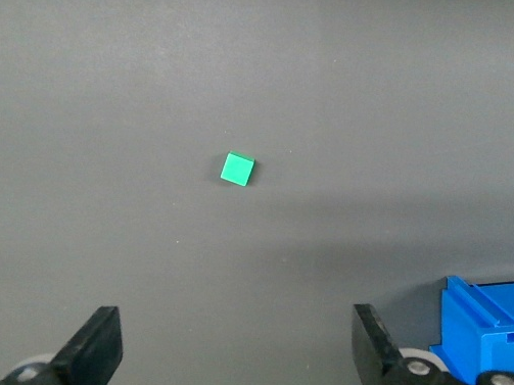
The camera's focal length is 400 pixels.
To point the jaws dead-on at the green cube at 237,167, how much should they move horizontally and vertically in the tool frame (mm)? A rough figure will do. left 25 mm, then up 48 mm
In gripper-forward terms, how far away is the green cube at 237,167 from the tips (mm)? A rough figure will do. 392 mm
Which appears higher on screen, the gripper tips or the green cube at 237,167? the green cube at 237,167
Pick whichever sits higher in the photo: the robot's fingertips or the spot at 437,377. the robot's fingertips
